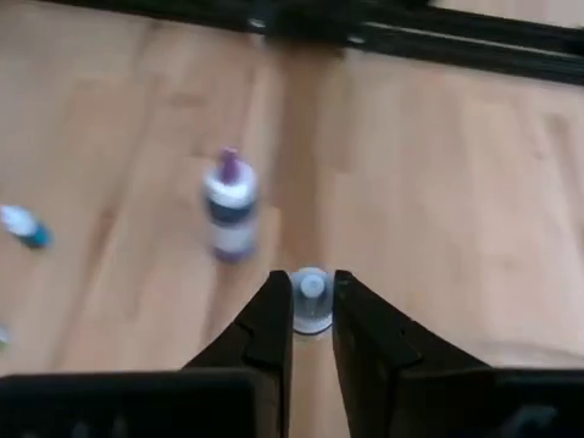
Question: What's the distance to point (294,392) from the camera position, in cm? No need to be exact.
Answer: 27

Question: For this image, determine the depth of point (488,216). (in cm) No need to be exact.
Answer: 36

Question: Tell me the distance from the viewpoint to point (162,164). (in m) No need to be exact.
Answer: 0.35

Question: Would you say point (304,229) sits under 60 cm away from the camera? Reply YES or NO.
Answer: YES

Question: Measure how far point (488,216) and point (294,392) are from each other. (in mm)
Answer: 231

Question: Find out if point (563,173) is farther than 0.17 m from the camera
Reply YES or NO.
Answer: YES

